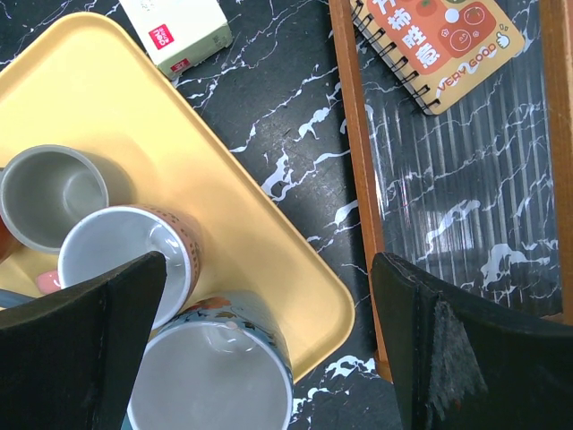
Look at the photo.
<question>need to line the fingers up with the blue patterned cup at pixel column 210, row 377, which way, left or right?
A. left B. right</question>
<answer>A</answer>
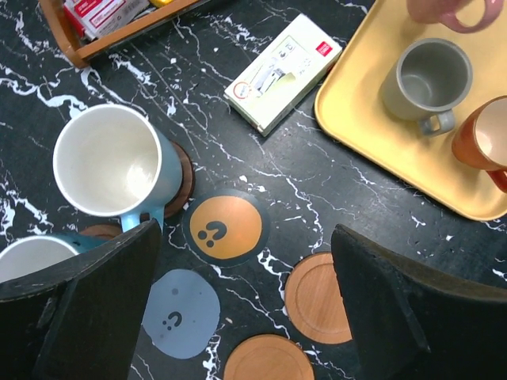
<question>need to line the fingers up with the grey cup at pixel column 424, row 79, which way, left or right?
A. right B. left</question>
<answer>A</answer>
